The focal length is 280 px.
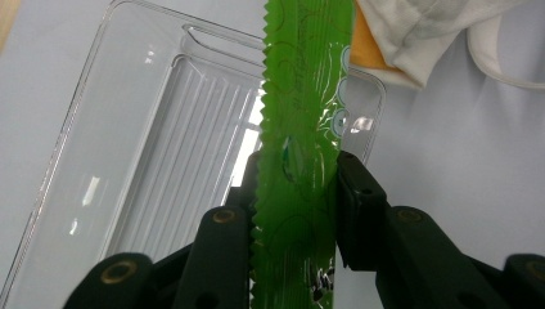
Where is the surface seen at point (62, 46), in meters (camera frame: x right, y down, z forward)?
(-0.177, -0.090, 0.233)

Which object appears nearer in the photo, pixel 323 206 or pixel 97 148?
pixel 323 206

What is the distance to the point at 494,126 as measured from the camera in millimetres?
207

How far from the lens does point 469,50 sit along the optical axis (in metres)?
0.20

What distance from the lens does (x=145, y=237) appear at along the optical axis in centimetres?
22.2

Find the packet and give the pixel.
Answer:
[300, 129]

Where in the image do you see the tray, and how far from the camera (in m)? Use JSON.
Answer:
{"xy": [129, 148], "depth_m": 0.225}

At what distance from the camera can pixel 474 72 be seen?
0.21m

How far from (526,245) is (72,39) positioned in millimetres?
393

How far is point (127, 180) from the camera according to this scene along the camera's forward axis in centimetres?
22.4

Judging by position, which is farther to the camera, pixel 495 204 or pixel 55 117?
pixel 55 117

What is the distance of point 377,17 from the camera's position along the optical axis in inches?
5.99

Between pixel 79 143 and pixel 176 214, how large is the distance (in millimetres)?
102

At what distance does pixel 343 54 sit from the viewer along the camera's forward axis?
8.7 cm

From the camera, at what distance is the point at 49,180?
0.23 meters

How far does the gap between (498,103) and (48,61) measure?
1.190 ft

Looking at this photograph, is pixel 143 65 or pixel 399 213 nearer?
pixel 399 213

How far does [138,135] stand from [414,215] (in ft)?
0.70

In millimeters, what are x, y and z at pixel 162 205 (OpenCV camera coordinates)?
(-87, 41, 222)
